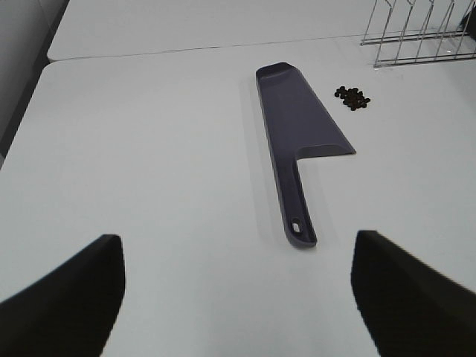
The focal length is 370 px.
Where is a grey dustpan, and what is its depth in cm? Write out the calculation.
Pixel: (297, 126)
Endpoints: (271, 159), (350, 144)
Size in the image = √((350 - 271)² + (159 - 144)²) = 80 px
Real size ≈ 11.4 cm
Depth = focal length × real size / size in the image = 370 × 11.4 / 80 = 52.7 cm
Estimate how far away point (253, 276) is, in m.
0.383
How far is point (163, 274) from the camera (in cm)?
39.0
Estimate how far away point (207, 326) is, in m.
0.350
